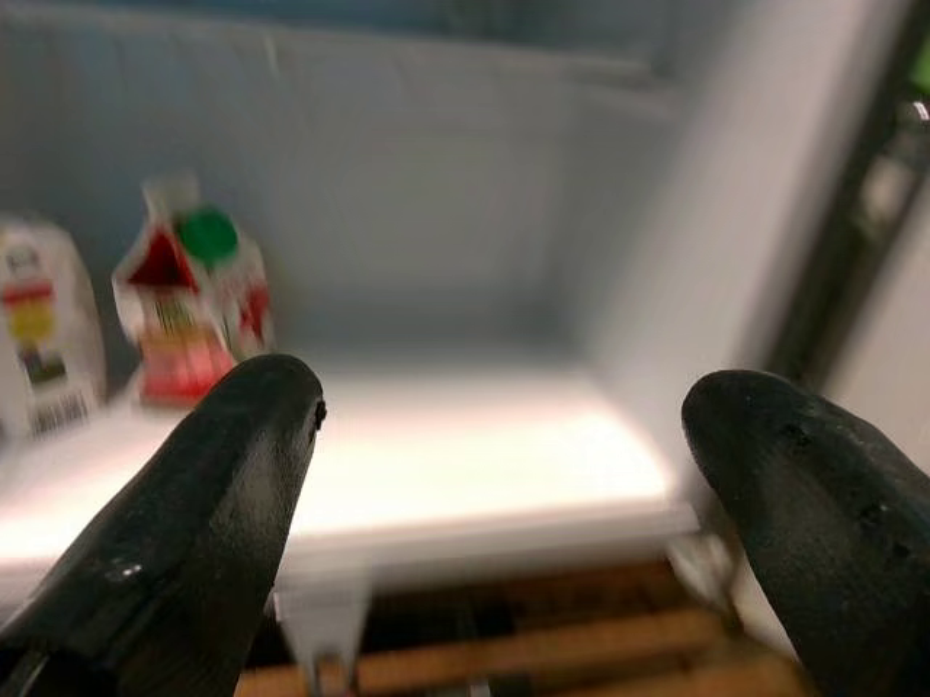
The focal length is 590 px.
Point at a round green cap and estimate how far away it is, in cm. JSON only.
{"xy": [208, 235], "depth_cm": 29.1}
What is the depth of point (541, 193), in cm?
39.5
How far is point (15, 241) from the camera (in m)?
0.247
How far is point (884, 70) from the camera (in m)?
0.183
